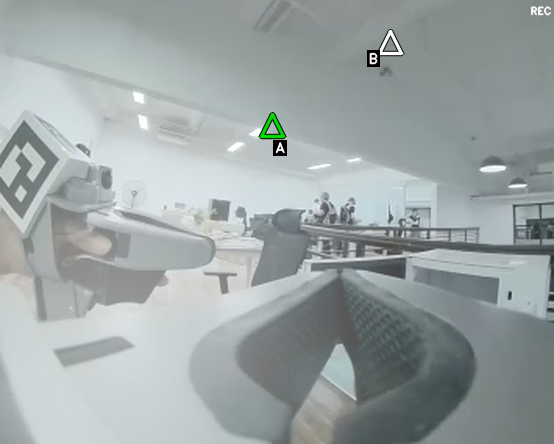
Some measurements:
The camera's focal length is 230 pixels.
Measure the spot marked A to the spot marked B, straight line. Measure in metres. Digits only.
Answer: 2.04
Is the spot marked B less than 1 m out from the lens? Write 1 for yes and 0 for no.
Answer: 0
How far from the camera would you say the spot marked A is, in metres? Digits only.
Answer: 2.86
